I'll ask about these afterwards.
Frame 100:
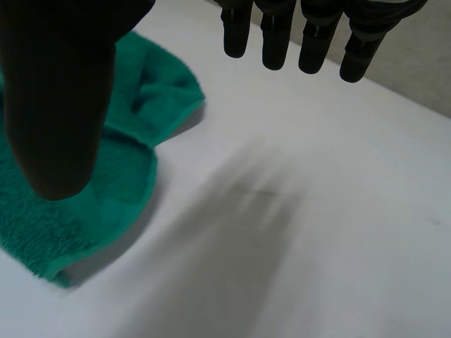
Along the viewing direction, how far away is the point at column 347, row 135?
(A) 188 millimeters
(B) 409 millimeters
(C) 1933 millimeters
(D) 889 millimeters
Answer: (B)
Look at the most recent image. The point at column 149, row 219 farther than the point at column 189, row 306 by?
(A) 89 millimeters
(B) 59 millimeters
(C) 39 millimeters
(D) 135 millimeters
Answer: (C)
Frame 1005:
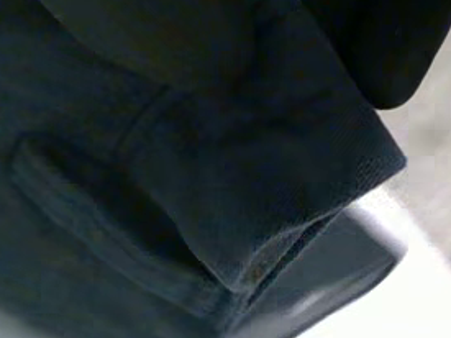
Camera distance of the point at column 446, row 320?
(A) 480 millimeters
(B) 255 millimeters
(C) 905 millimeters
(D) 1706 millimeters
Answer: (A)
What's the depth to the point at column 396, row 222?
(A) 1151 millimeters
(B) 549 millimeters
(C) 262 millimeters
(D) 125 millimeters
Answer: (B)
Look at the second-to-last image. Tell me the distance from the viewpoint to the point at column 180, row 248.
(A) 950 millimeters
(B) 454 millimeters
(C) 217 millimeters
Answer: (C)
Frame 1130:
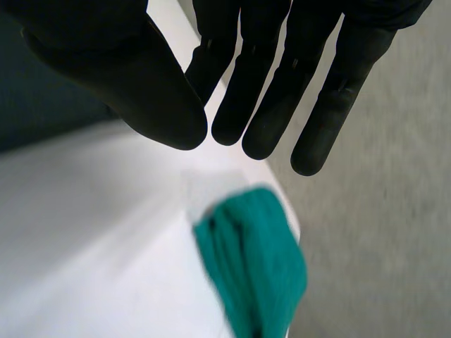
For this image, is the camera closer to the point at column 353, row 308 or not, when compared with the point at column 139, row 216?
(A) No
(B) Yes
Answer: (A)
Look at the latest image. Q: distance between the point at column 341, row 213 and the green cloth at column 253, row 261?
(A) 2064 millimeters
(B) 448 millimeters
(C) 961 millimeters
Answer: (B)
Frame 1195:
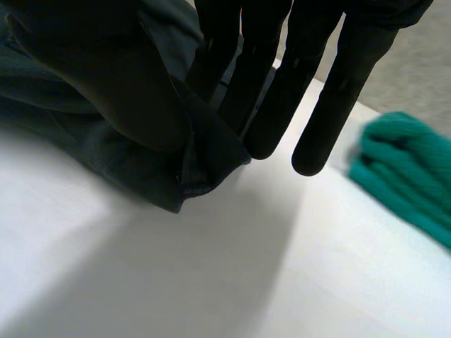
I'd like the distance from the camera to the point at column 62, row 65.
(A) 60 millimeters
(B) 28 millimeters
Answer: (A)
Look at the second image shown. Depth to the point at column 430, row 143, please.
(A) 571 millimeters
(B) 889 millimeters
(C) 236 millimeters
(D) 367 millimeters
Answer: (A)
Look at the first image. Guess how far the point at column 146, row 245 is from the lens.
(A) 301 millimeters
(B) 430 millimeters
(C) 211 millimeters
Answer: (C)
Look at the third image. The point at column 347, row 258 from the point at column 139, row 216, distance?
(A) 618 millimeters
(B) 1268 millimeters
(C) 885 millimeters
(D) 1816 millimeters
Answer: (A)
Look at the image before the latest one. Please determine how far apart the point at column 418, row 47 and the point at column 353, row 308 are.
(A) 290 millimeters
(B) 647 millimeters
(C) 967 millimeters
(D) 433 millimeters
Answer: (B)
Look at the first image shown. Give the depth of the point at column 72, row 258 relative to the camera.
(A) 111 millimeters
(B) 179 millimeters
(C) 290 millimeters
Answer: (B)
